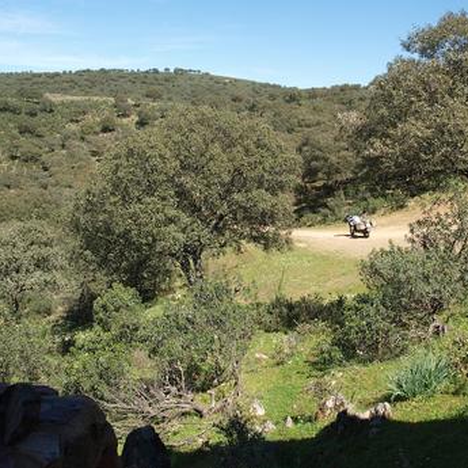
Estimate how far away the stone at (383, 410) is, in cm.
778.9
